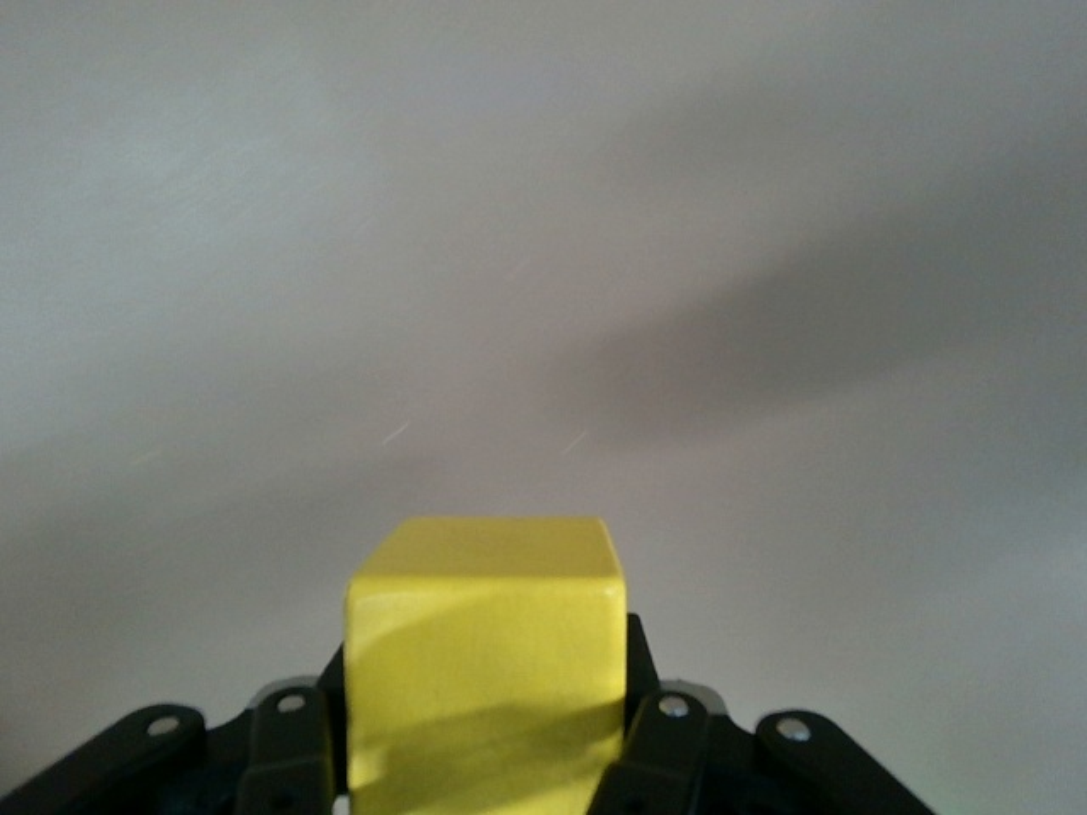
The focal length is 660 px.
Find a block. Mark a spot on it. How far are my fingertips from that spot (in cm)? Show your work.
Where the fingertips would meet: pixel (504, 649), depth ≈ 16.4 cm
Block: pixel (484, 637), depth ≈ 11.8 cm
Forward = object depth − fingertip depth = 11.8 − 16.4 = -4.6 cm
Right of the fingertips ≈ -0.1 cm
Down from the fingertips ≈ -1.9 cm
Total distance = √(forward² + right² + down²) = √((-4.6)² + (-0.1)² + (-1.9)²) = 5.0 cm
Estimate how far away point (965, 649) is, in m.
0.393
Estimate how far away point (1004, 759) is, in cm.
43.4
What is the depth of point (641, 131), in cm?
27.3
